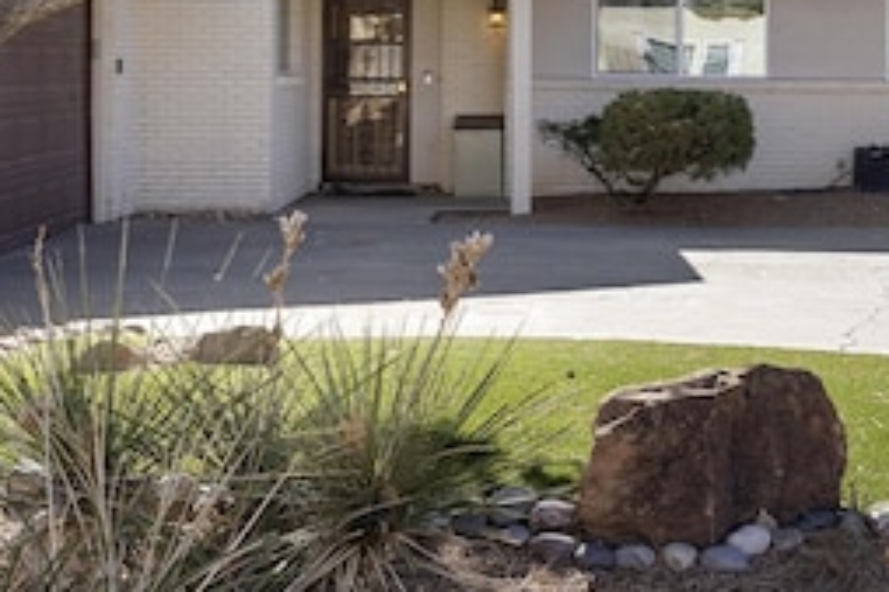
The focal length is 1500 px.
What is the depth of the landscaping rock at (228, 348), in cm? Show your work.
Endpoints: (187, 350), (278, 350)
Physical size ≈ 31.9 cm
Apparent size = 278 - 187 = 91 px
Distance = focal length · physical size / apparent size = 1500 · 31.9 / 91 = 525.8 cm
